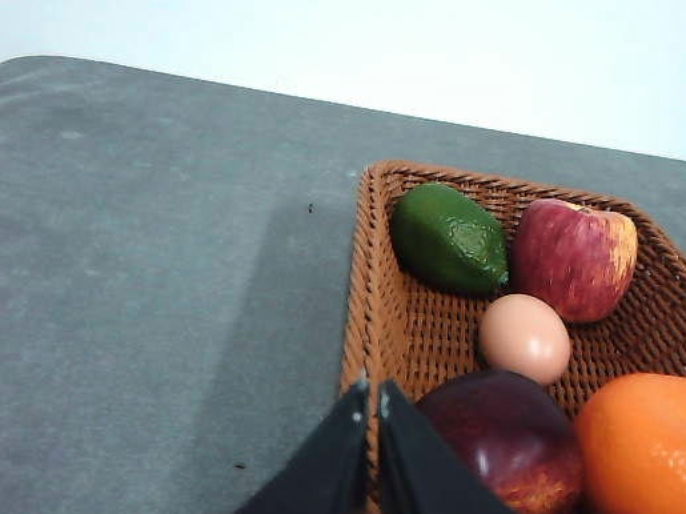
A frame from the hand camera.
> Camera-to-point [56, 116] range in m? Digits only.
0.563
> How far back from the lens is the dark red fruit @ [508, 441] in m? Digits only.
0.201
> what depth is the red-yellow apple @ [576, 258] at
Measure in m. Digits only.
0.330
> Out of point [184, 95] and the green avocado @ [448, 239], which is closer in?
green avocado @ [448, 239]
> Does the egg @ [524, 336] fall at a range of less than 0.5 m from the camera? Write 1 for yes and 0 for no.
1
